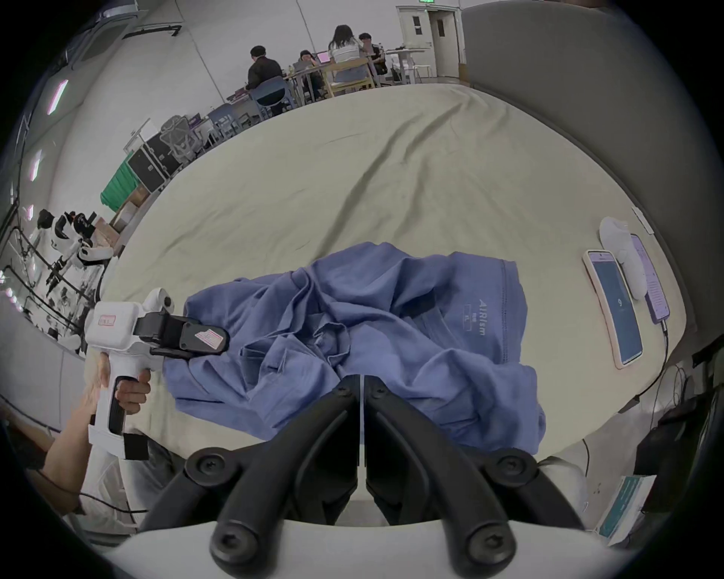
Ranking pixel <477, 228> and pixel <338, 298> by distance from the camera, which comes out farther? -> Pixel <477, 228>.
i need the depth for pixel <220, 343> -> 0.197 m.
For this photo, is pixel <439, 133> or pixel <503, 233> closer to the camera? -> Pixel <503, 233>.
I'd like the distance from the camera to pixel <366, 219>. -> 0.277 m.
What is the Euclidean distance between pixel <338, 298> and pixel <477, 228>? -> 0.189 m.
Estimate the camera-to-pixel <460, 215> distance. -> 0.250 m.
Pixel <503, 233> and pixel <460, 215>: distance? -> 0.061 m.
